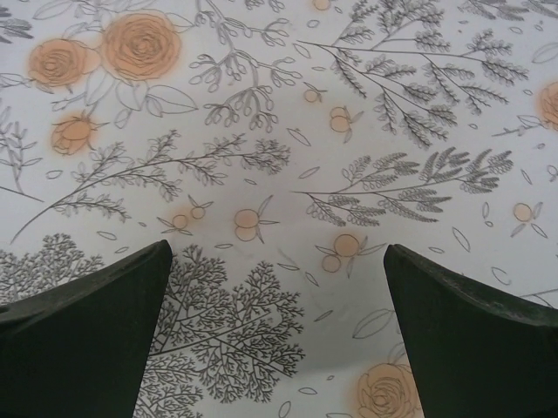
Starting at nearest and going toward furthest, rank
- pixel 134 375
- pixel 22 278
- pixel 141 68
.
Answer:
pixel 134 375
pixel 22 278
pixel 141 68

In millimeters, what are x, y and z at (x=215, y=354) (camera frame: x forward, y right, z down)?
(147, -28, 64)

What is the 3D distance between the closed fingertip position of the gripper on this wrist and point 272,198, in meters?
0.027

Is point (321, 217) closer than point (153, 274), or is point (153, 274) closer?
point (153, 274)

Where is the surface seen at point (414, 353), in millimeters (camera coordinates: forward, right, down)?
(117, 46, 50)

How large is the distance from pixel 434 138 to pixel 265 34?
0.334 ft

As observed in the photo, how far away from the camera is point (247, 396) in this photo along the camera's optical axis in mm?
145

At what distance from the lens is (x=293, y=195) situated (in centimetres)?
16.2

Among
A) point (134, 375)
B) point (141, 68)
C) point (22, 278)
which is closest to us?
point (134, 375)

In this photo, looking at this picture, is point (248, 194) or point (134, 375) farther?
point (248, 194)

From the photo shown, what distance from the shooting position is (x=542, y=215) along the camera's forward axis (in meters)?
0.167

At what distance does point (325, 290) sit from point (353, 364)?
1.33 inches

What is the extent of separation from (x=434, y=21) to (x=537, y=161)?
0.092 meters

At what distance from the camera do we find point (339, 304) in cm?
15.4

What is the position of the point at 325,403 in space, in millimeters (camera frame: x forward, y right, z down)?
(146, 19, 84)

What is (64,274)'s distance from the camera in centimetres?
14.9

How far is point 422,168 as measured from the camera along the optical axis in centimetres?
16.8

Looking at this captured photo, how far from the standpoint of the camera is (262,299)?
0.153 metres

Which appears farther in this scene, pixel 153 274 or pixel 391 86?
pixel 391 86

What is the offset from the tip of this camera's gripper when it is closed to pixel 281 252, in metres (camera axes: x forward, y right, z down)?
(0.008, 0.002, 0.002)

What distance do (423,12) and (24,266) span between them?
235 millimetres

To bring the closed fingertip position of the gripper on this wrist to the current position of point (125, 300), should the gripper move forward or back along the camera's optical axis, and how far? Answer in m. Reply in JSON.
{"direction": "back", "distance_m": 0.041}

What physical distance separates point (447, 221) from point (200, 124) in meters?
0.128

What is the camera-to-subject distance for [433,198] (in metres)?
0.166

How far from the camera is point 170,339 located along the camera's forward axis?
5.80 inches

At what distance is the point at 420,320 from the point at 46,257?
0.511 feet

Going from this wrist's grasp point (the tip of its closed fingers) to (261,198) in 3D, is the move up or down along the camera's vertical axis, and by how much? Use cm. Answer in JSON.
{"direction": "up", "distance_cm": 2.4}
